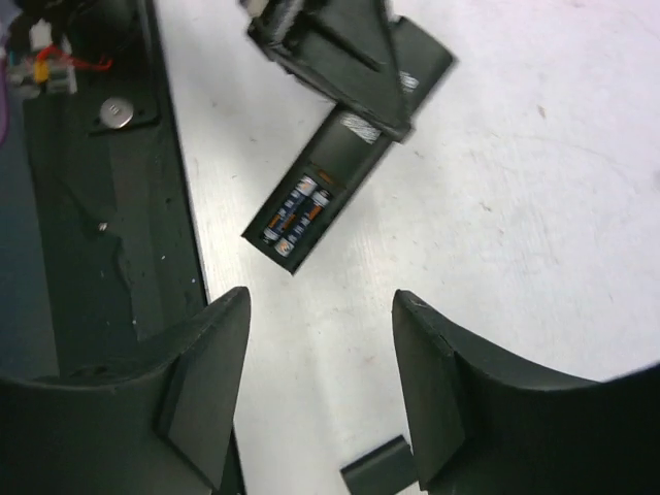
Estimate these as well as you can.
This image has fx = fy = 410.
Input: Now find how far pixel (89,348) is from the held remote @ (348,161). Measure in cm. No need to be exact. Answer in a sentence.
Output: It comes to 29 centimeters.
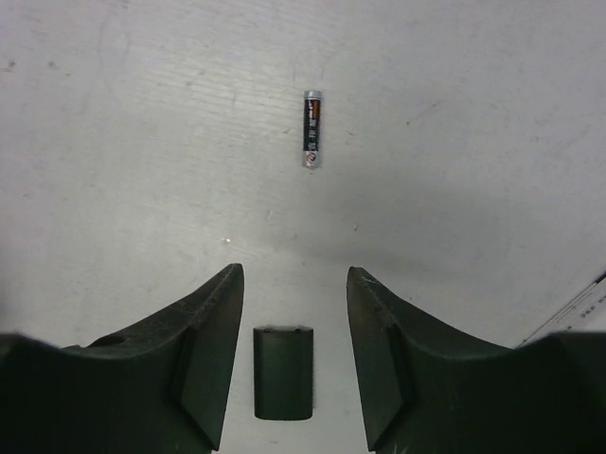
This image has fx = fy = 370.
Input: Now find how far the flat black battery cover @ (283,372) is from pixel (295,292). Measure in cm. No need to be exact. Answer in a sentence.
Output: It comes to 5 centimeters.
